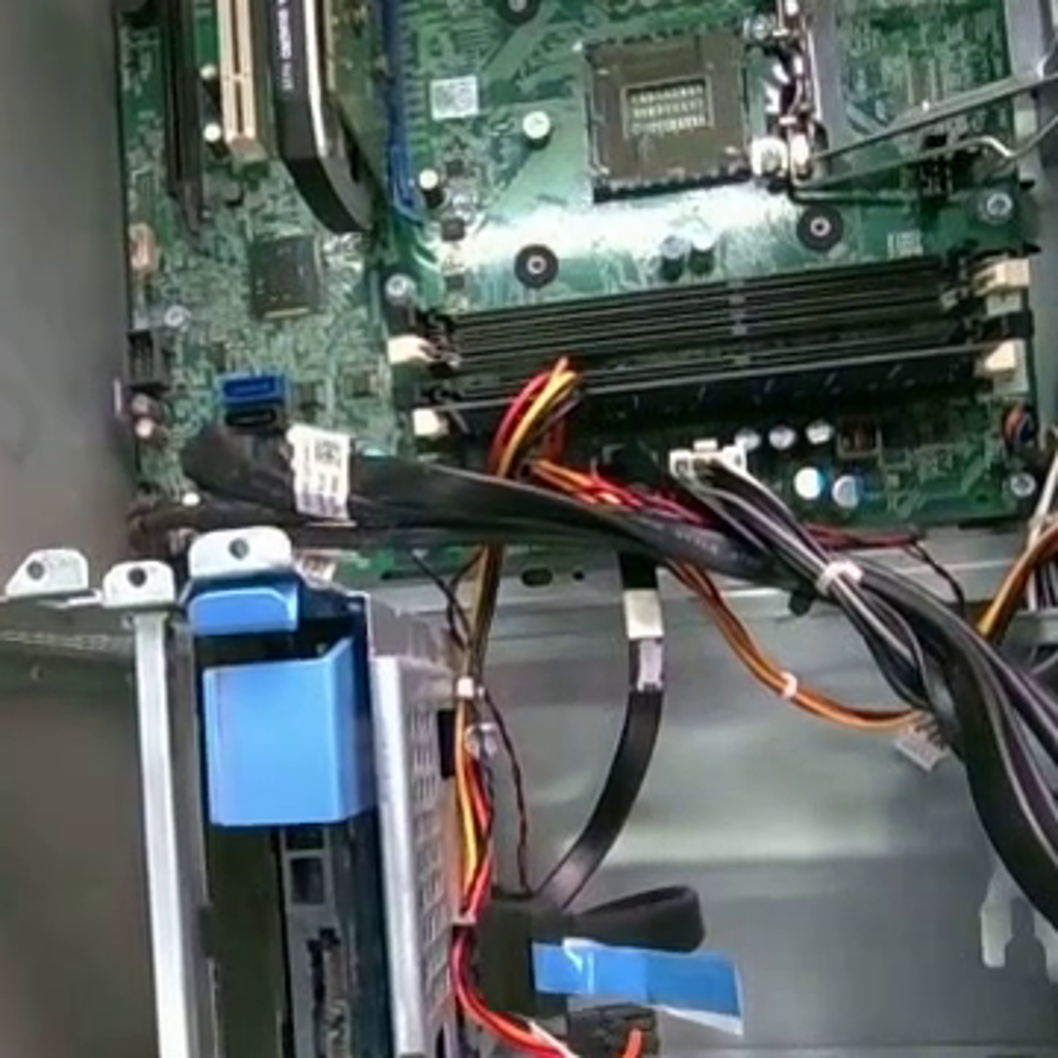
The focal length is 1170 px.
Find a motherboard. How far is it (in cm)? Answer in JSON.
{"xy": [736, 195], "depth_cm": 31.0}
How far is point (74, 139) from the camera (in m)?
0.319
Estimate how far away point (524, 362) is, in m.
0.316
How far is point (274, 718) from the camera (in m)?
0.188
